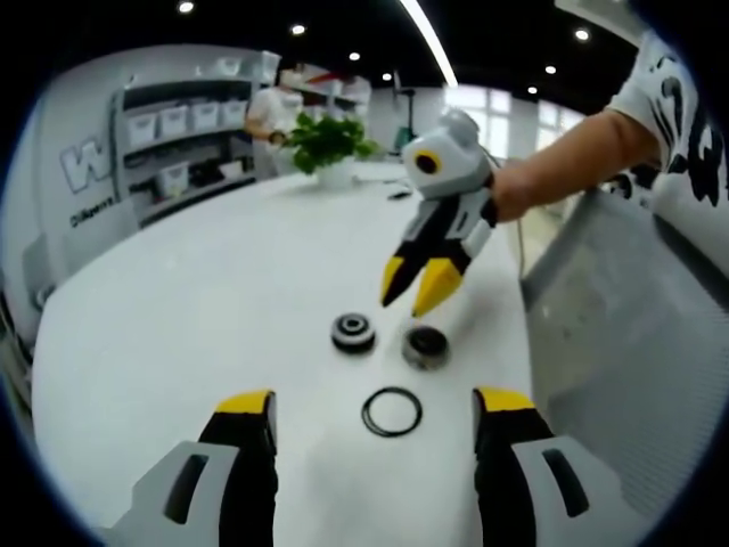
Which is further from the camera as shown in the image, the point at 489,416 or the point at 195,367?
the point at 195,367

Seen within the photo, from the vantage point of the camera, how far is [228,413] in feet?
0.249

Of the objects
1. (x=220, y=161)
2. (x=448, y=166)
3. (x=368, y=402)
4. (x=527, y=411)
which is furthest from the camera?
(x=220, y=161)

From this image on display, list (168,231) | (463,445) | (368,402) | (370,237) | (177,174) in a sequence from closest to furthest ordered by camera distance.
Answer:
(463,445)
(368,402)
(370,237)
(168,231)
(177,174)

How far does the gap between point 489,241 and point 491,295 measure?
0.700ft

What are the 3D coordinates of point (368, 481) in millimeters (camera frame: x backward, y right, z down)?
(-119, -1, 134)

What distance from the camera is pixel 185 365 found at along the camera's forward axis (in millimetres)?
186

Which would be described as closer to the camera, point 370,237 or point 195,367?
point 195,367

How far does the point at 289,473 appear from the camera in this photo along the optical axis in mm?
119

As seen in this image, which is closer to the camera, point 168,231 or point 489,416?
point 489,416

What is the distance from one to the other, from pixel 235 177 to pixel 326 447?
2.721 metres

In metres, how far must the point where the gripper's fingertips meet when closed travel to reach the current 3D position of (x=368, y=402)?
0.070

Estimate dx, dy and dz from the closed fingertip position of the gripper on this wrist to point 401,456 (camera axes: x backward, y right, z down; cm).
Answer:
(-2.0, 1.8, 6.5)

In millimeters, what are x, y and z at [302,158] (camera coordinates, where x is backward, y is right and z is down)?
(-776, -246, -438)

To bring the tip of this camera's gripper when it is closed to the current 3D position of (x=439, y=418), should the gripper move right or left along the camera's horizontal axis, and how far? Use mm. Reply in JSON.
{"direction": "right", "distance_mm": 50}

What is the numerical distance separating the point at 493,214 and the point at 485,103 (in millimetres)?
5481

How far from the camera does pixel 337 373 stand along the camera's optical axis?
0.200 metres

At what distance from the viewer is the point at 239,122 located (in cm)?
172.3

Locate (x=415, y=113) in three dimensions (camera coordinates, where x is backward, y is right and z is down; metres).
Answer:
(-4.361, 0.990, -3.671)

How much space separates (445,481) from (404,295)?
0.219 m

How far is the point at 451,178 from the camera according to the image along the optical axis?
0.669 ft

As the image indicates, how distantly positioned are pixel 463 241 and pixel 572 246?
0.728 ft

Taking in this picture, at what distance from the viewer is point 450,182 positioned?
0.690ft

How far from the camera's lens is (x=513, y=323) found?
0.252 meters

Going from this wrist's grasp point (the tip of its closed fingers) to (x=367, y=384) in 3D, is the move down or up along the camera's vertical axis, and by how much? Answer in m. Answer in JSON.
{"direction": "down", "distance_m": 0.030}

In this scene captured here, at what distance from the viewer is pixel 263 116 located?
4.177 ft

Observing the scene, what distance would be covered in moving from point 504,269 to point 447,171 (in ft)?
0.781
